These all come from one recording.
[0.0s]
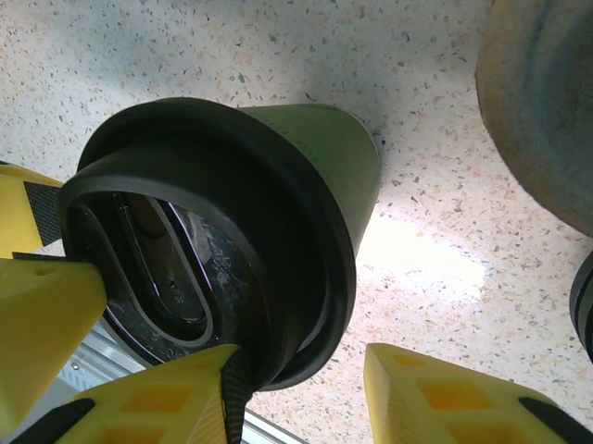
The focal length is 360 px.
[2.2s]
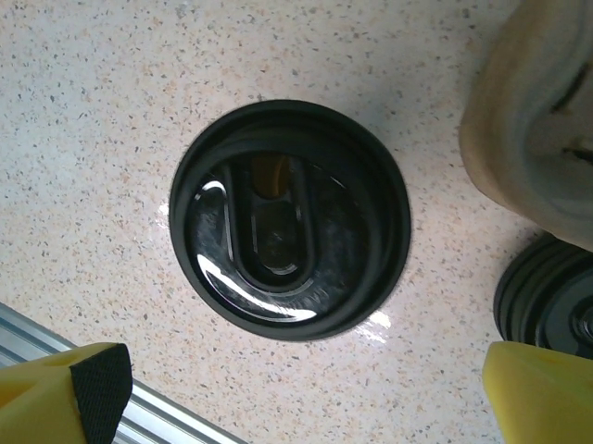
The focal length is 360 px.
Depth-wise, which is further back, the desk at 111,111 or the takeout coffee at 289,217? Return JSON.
{"estimate": "desk"}

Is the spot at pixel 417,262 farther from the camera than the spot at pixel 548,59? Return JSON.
{"estimate": true}

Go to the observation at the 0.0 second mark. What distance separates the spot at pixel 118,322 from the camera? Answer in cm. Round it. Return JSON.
{"estimate_cm": 11}

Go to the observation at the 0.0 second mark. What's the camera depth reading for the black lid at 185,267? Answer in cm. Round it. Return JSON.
{"estimate_cm": 8}

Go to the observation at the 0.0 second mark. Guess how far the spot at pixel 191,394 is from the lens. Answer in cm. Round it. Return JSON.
{"estimate_cm": 7}

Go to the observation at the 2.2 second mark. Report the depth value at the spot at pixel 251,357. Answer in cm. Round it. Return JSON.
{"estimate_cm": 28}

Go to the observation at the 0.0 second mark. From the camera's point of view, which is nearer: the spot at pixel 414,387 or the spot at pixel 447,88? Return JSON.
{"estimate": "spot at pixel 414,387"}

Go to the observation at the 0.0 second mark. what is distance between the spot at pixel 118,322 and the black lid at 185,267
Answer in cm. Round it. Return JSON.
{"estimate_cm": 4}

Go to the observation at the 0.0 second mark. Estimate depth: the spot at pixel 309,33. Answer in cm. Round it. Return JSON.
{"estimate_cm": 17}

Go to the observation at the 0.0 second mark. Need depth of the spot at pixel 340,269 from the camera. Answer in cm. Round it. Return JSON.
{"estimate_cm": 8}

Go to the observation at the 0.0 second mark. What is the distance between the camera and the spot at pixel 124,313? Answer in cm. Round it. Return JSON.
{"estimate_cm": 10}

